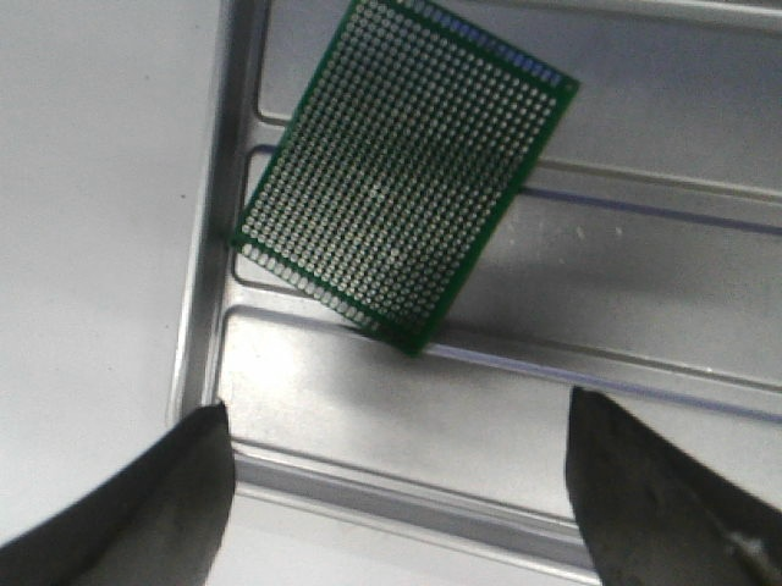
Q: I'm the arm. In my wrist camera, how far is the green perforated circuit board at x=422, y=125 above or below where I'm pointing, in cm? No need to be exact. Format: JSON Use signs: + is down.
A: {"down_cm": -5}
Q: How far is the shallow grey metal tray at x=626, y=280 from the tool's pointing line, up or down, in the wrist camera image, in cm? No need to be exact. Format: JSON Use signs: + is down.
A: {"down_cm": -2}
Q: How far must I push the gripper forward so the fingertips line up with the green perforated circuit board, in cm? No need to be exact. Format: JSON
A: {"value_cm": 6}
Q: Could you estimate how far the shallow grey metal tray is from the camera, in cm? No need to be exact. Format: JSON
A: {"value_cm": 15}
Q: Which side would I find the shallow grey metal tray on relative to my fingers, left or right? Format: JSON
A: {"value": "right"}
